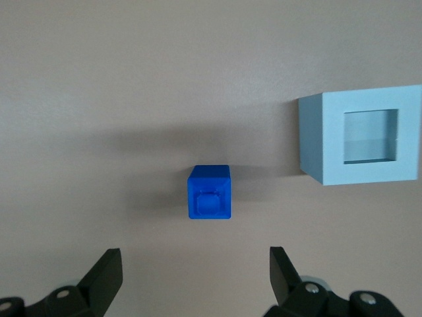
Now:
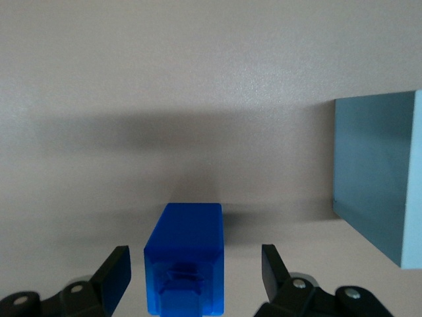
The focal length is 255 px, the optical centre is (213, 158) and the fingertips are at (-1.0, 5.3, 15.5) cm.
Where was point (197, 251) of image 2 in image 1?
[217, 179]
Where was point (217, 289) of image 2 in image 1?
[227, 201]
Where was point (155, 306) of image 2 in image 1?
[193, 208]
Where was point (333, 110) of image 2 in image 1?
[297, 105]
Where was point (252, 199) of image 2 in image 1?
[248, 162]
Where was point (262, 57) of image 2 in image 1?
[253, 73]
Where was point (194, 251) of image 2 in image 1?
[215, 179]
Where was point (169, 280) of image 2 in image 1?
[202, 194]
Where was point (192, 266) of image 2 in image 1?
[214, 187]
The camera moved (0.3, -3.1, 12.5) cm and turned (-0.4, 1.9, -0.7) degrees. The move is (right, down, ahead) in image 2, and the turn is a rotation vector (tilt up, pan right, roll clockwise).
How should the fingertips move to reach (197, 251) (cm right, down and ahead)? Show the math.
In image 1: (217, 179)
Lens distortion: small
Without the rotation = (217, 179) rotated by (0.4, -1.9, 0.7) degrees = (208, 177)
Shift in y = 177 - 251 = -74 px
Pixels from centre = 177 - 158 = 19 px
Depth = (focal length × move down - pixels from centre × move ahead) / shift = (255 × (-3.1) - 19 × 12.5) / (-74) = (-790.5 - 237.5) / (-74) = -1028 / (-74) = 13.9 cm
Right of the camera = (x - centre x) × depth / focal length = (197 - 213) × 13.9 / 255 = -0.9 cm
Down from the camera = (y - centre y) × depth / focal length = (251 - 158) × 13.9 / 255 = 5.1 cm
Offset = (right, down, depth) - fingertips = (-0.9, 5.1, 13.9) - (-1.0, 5.3, 15.5) = (0.1, -0.2, -1.6) cm
Between the fingers? yes
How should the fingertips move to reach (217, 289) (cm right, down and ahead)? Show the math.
In image 1: (227, 201)
Lens distortion: small
Without the rotation = (227, 201) rotated by (0.4, -1.9, 0.7) degrees = (218, 199)
Shift in y = 199 - 289 = -90 px
Pixels from centre = 199 - 158 = 41 px
Depth = (focal length × move down - pixels from centre × move ahead) / shift = (255 × (-3.1) - 41 × 12.5) / (-90) = (-790.5 - 512.5) / (-90) = -1303 / (-90) = 14.5 cm
Right of the camera = (x - centre x) × depth / focal length = (217 - 213) × 14.5 / 255 = 0.2 cm
Down from the camera = (y - centre y) × depth / focal length = (289 - 158) × 14.5 / 255 = 7.4 cm
Offset = (right, down, depth) - fingertips = (0.2, 7.4, 14.5) - (-1.0, 5.3, 15.5) = (1.2, 2.1, -1.0) cm
Between the fingers? no
